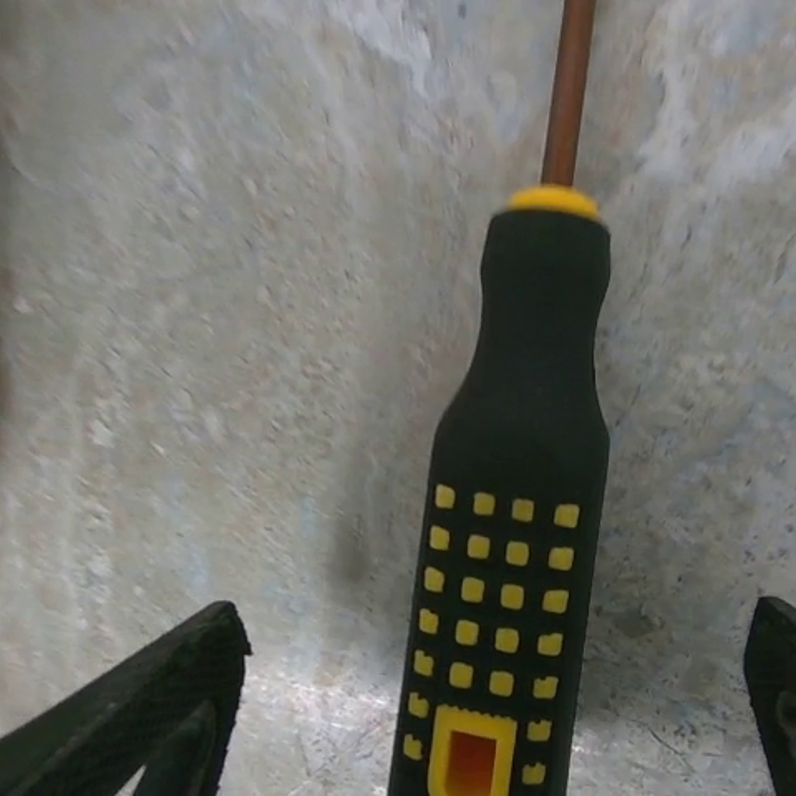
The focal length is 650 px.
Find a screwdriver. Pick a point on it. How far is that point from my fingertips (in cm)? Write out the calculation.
Where the fingertips would meet: at (495, 636), depth ≈ 9.5 cm
Screwdriver: at (485, 725), depth ≈ 8.3 cm
Forward = object depth - fingertip depth = 8.3 - 9.5 = -1.2 cm
Right of the fingertips ≈ -0.2 cm
Down from the fingertips ≈ 0.7 cm
Distance = √(forward² + right² + down²) = √((-1.2)² + (-0.2)² + 0.7²) = 1.4 cm
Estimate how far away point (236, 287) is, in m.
0.115
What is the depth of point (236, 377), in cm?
11.6
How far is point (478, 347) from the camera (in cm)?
9.2
